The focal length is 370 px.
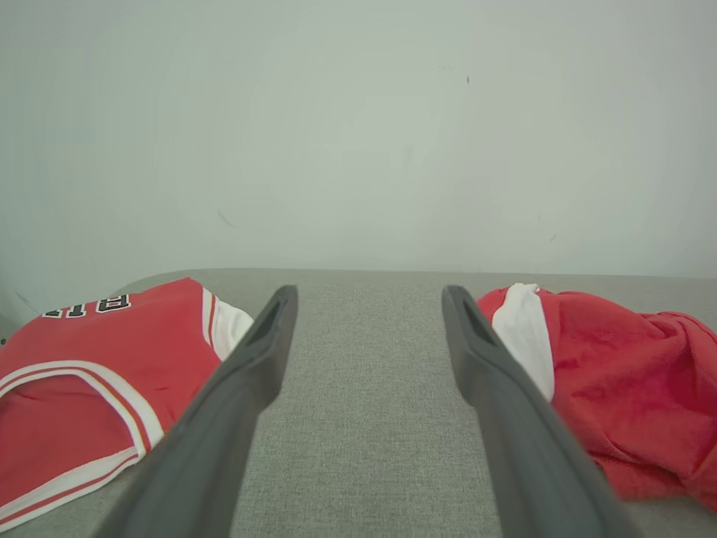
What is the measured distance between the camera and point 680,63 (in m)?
0.48

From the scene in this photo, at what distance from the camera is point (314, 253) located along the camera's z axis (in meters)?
0.63

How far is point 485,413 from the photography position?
0.08 meters

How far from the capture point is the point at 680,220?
57.9cm

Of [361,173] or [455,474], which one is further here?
[361,173]

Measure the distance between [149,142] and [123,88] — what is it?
0.08m

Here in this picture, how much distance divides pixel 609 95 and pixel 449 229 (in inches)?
11.79

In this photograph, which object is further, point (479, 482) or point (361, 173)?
point (361, 173)

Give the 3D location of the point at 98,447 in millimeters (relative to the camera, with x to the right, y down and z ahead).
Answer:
(-156, 108, 219)

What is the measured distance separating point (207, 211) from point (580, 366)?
574 mm

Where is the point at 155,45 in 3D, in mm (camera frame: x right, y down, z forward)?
(-292, -321, 512)

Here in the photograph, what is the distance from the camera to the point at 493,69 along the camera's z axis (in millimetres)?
502

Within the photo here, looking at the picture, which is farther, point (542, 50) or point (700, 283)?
point (542, 50)

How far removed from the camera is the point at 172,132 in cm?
56.2

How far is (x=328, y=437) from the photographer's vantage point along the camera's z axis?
0.24 metres

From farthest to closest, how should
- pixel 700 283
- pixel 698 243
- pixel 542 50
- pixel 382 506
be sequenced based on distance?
pixel 698 243, pixel 542 50, pixel 700 283, pixel 382 506

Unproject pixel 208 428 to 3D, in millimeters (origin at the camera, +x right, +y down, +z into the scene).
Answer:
(-26, 28, 65)

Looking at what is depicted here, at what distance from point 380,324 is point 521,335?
0.457ft

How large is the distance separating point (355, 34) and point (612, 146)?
41.7cm

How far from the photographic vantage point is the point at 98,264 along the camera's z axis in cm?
66.6

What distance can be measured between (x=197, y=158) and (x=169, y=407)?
1.501 feet

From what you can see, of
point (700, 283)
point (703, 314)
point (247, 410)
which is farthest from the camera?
point (700, 283)

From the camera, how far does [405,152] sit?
0.56m
